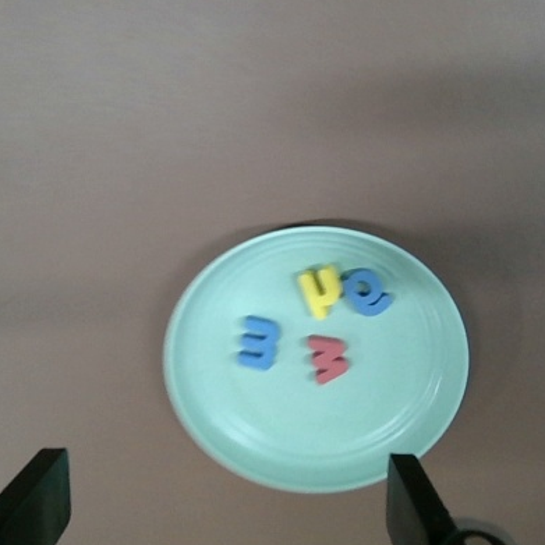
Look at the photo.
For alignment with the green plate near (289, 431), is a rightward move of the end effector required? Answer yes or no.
yes
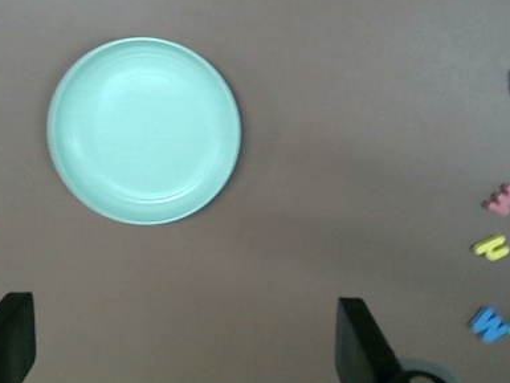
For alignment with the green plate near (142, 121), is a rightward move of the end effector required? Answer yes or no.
no
